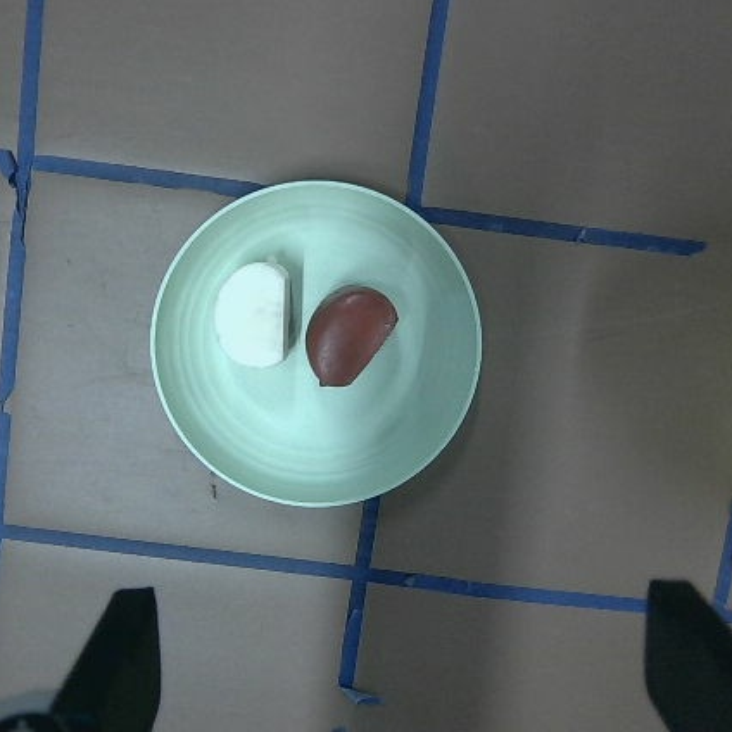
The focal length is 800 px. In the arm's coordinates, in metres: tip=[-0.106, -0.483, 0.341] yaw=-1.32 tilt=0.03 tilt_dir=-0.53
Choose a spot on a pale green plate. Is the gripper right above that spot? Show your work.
Pale green plate: at (292, 439)
Going straight down, the gripper lands at: (347, 371)
Offset right in the picture ≈ -0.035 m
Offset up in the picture ≈ -0.049 m
Picture right, in the arm's axes = (cos(yaw), sin(yaw)) = (cos(-1.32), sin(-1.32)) = (0.248, -0.969)
Picture up, in the arm's axes = (-sin(yaw), cos(yaw)) = (0.969, 0.248)
Move = offset right × picture right + offset up × picture up = -0.035 × (0.248, -0.969) + (-0.049) × (0.969, 0.248) = (-0.056, 0.022) m
Goal = tip + move = (-0.106, -0.483) + (-0.056, 0.022) = (-0.162, -0.461) m
Length of the move = √((-0.056)² + 0.022²) = 0.060 m
Lined up (within 0.02 m)? 0.060 ≥ 0.02, so no
